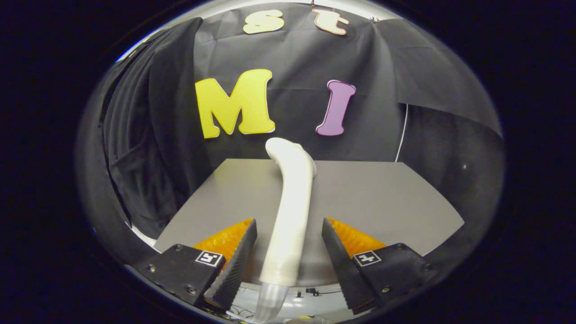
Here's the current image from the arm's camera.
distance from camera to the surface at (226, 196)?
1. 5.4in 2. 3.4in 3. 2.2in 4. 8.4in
4. 8.4in
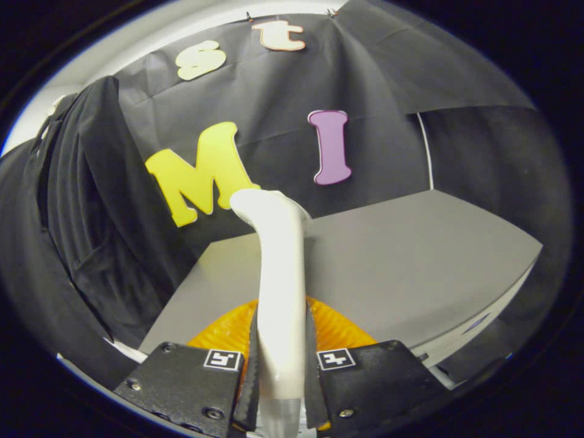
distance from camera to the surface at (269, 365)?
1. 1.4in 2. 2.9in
2. 2.9in
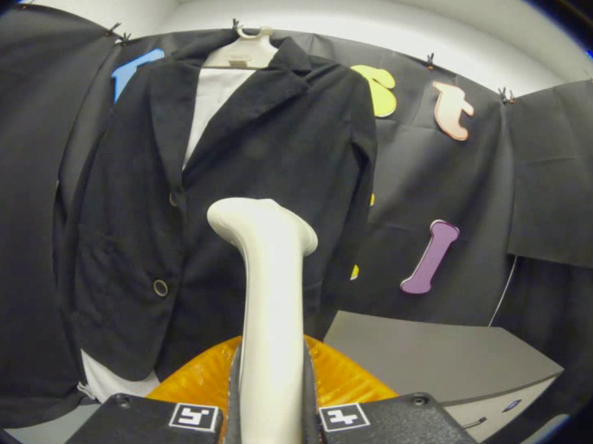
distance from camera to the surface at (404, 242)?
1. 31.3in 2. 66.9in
1. 31.3in
